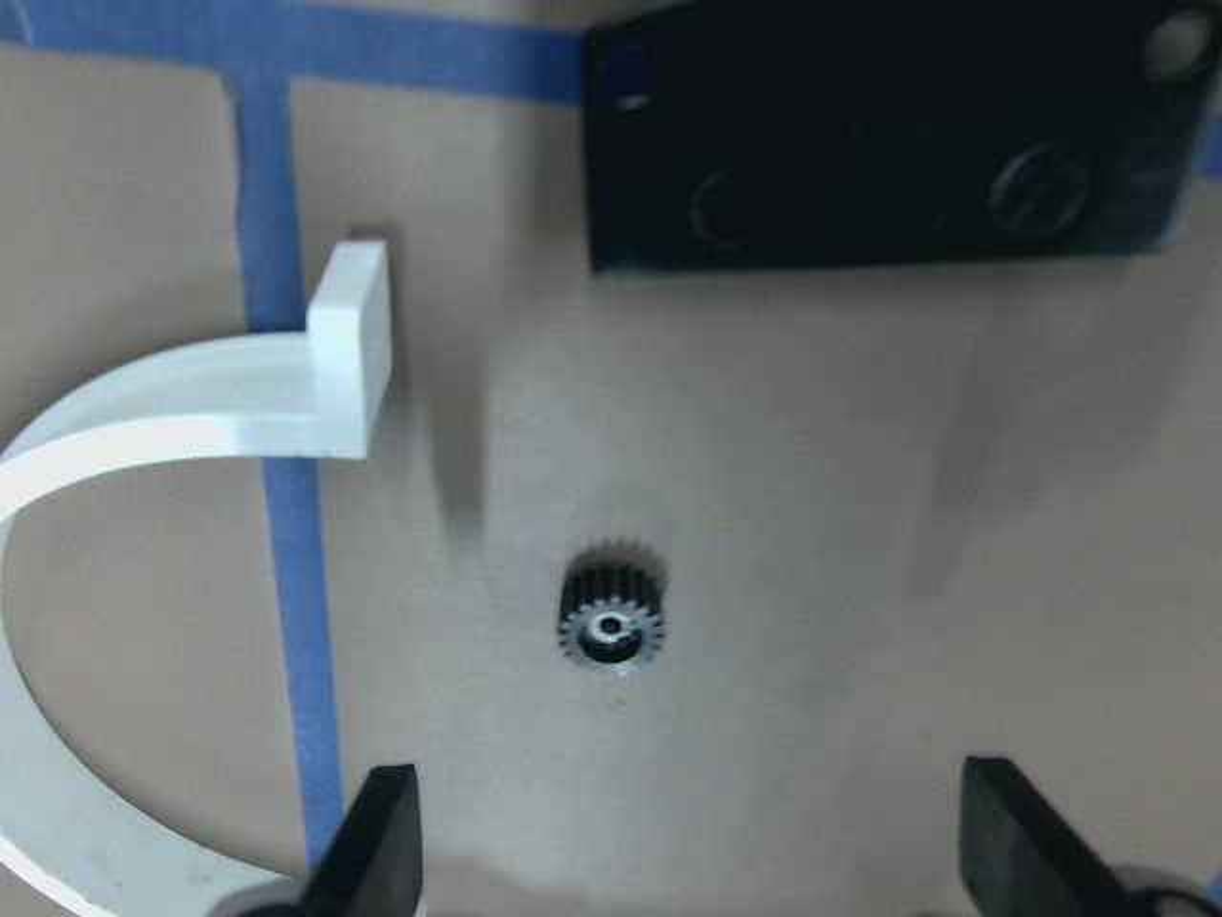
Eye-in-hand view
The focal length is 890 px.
In this picture, how far from the camera is the small dark toothed bearing gear at (x=613, y=631), in millimeters? Answer in JSON. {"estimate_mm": 177}
What's the actual width across the small dark toothed bearing gear at (x=613, y=631), in millimeters? Answer in JSON. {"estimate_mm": 20}
